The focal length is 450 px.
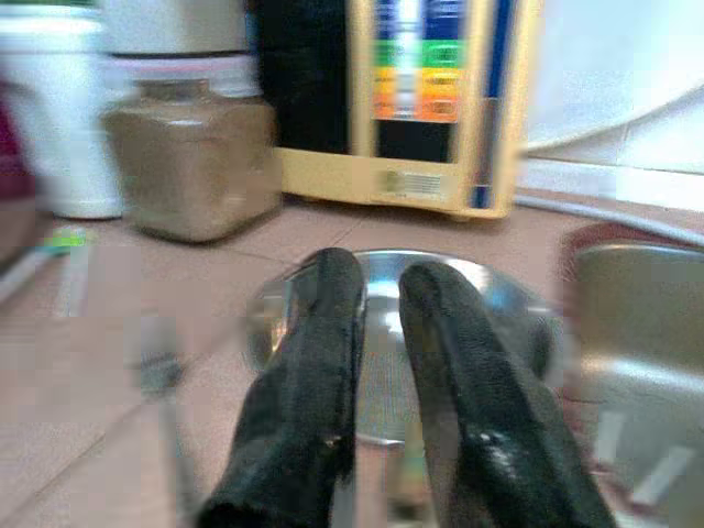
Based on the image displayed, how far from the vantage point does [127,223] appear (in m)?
0.40

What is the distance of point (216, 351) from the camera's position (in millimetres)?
249

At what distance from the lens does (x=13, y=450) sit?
0.643 ft

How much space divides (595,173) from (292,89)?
32.4 centimetres

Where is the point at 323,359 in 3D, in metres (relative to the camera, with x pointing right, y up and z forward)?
(-0.005, -0.014, 0.064)

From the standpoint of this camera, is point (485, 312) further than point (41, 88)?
No

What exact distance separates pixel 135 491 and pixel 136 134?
0.822ft

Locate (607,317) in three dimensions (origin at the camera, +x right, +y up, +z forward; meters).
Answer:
(0.237, -0.052, 0.414)

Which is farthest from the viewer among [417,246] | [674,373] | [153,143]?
[674,373]

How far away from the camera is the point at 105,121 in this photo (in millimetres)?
335

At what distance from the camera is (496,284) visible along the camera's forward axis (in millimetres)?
282

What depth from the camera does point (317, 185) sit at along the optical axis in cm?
40.6

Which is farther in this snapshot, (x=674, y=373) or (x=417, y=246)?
(x=674, y=373)

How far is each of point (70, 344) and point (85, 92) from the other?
8.45 inches

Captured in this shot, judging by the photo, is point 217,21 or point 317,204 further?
point 317,204

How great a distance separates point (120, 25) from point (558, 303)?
1.206 ft

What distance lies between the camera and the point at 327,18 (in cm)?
34.0

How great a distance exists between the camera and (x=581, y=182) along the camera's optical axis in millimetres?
470

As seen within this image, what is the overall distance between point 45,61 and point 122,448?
12.47 inches

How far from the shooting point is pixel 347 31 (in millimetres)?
338

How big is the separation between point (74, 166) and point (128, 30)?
0.13 metres

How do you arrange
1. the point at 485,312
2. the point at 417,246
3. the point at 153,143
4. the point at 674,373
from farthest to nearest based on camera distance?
1. the point at 674,373
2. the point at 417,246
3. the point at 153,143
4. the point at 485,312

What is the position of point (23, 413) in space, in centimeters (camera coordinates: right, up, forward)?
(-16.3, -7.4, 21.4)
